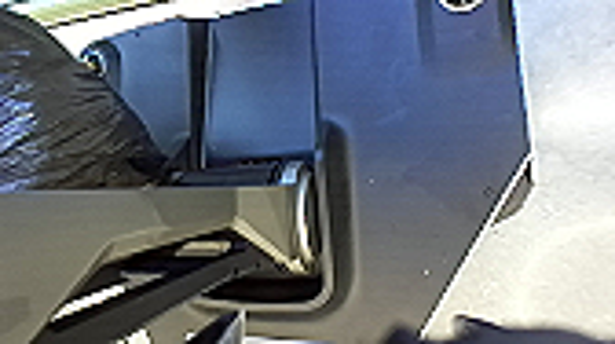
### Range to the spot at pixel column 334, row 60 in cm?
About 40.3 cm

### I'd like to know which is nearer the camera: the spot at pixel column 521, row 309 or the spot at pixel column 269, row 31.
The spot at pixel column 269, row 31

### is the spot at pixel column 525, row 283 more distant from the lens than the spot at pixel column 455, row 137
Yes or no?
Yes

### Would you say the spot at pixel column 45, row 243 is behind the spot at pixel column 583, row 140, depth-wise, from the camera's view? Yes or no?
No

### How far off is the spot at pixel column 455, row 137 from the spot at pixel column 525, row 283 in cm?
About 42.6 cm

